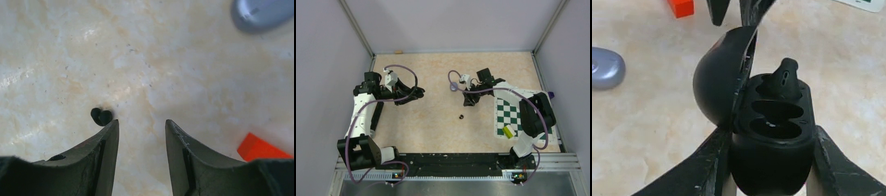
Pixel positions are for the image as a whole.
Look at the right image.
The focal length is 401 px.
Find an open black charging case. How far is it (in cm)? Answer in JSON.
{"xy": [770, 140], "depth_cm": 10.7}
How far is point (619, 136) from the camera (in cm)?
41.8
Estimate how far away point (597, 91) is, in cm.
44.6
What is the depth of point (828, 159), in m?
0.10
